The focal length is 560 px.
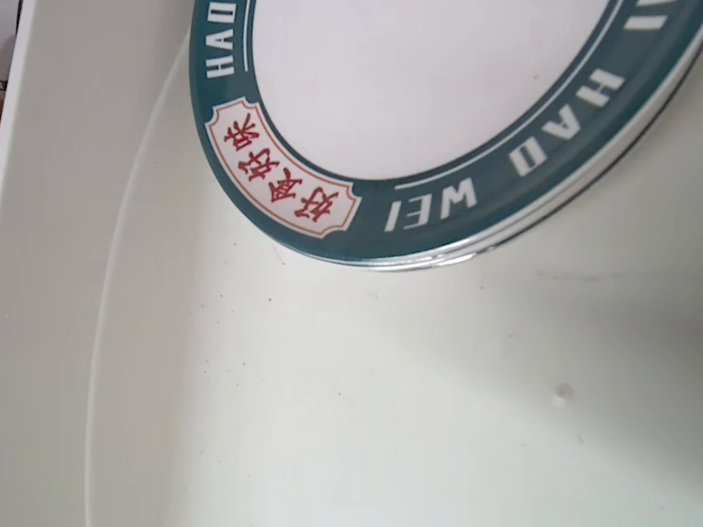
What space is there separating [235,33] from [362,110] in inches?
2.68

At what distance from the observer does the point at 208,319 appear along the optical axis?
0.786 feet

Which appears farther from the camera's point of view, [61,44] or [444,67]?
[61,44]

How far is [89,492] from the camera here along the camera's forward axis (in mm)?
195

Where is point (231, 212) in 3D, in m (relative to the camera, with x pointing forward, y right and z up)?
(0.242, -0.053, 0.020)

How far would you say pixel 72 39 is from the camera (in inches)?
7.88

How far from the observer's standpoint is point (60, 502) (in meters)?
0.19

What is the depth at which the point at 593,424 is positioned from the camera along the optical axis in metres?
0.16

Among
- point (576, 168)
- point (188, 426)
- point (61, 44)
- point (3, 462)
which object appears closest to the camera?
point (576, 168)

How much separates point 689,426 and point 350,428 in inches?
3.87

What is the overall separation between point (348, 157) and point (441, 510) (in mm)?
108

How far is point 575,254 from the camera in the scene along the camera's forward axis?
0.17 m

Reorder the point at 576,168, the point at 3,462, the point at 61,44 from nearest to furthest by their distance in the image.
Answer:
the point at 576,168, the point at 3,462, the point at 61,44

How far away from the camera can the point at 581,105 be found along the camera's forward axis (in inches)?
5.70

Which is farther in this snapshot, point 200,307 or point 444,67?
point 200,307

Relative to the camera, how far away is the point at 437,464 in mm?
177

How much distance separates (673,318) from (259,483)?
147mm

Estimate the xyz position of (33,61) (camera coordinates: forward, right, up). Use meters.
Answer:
(0.190, -0.112, 0.066)

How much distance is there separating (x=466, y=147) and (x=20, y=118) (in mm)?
148

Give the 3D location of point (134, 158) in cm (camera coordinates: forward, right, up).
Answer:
(21.6, -8.6, 3.8)

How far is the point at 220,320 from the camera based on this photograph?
0.23m

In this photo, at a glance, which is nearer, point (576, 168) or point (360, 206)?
point (576, 168)

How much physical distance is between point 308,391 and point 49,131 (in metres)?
0.13
